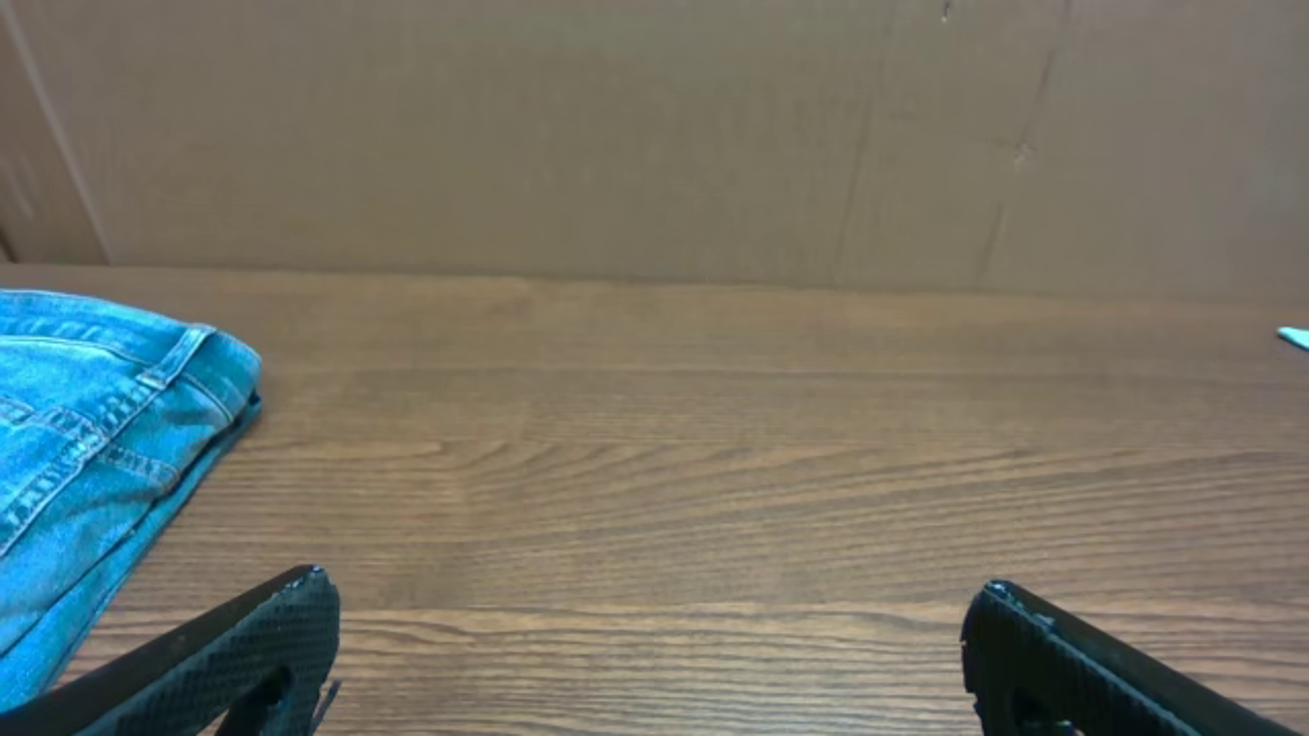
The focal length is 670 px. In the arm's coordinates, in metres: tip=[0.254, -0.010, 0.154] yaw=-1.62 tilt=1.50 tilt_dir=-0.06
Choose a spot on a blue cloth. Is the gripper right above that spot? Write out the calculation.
Blue cloth: pixel (129, 399)
Spot straight below the gripper: below the image
Error right in the image ≈ -0.246 m
Error up in the image ≈ 0.200 m
Image right, in the arm's axes = (cos(yaw), sin(yaw)) = (cos(-1.62), sin(-1.62)) = (-0.049, -0.999)
Image up, in the arm's axes = (-sin(yaw), cos(yaw)) = (0.999, -0.049)
Move = error right * image right + error up * image up = -0.246 * (-0.049, -0.999) + 0.200 * (0.999, -0.049) = (0.212, 0.236) m
Goal = tip + move = (0.254, -0.010) + (0.212, 0.236) = (0.466, 0.226) m
Length of the move = sqrt(0.212^2 + 0.236^2) = 0.317 m
Lined up (within 0.02 m)? 0.317 >= 0.02, so no
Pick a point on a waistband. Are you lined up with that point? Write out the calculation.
Waistband: pixel (48, 315)
Spot straight below the gripper: below the image
Error right in the image ≈ -0.315 m
Error up in the image ≈ 0.248 m
Image right, in the arm's axes = (cos(yaw), sin(yaw)) = (cos(-1.62), sin(-1.62)) = (-0.049, -0.999)
Image up, in the arm's axes = (-sin(yaw), cos(yaw)) = (0.999, -0.049)
Move = error right * image right + error up * image up = -0.315 * (-0.049, -0.999) + 0.248 * (0.999, -0.049) = (0.263, 0.303) m
Goal = tip + move = (0.254, -0.010) + (0.263, 0.303) = (0.517, 0.293) m
Length of the move = sqrt(0.263^2 + 0.303^2) = 0.401 m
Lined up (within 0.02 m)? 0.401 >= 0.02, so no
